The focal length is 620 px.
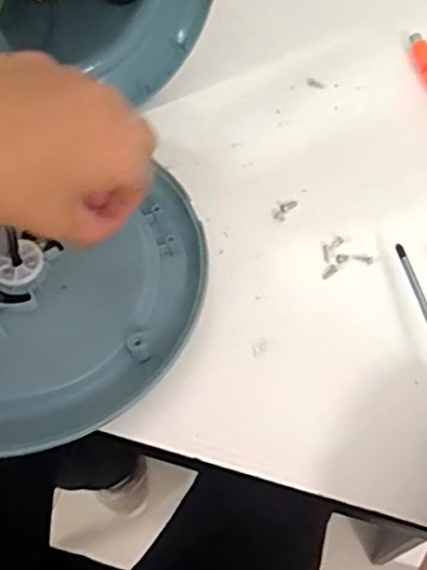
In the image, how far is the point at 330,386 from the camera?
1.305 ft

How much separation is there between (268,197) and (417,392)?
178mm

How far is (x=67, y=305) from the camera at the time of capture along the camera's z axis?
40.9 cm

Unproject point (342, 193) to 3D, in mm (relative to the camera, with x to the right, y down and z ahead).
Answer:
(97, -67, 464)

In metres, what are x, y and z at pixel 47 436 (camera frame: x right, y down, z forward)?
(-0.097, 0.090, 0.371)

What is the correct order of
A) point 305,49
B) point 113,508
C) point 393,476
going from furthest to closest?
point 113,508, point 305,49, point 393,476

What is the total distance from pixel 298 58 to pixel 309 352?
0.266 metres

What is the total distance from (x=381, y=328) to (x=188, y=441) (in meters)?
0.147

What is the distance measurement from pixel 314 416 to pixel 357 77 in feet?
0.969

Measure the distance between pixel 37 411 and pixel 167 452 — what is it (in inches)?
3.30

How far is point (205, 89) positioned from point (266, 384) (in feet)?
0.851

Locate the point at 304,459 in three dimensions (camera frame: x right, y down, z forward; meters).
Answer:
(0.056, 0.107, 0.375)

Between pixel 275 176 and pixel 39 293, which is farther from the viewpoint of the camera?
pixel 275 176

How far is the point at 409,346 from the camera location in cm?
40.2

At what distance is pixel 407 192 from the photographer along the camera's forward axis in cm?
45.8

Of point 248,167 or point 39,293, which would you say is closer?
point 39,293

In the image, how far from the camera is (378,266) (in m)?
0.431

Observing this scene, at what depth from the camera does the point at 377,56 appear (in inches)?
20.84

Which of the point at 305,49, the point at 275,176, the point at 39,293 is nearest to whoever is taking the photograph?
the point at 39,293

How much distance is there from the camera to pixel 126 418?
39.1 centimetres

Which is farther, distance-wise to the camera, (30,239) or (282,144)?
(282,144)

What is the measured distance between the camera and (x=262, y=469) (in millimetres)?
374

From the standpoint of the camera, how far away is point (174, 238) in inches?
17.24
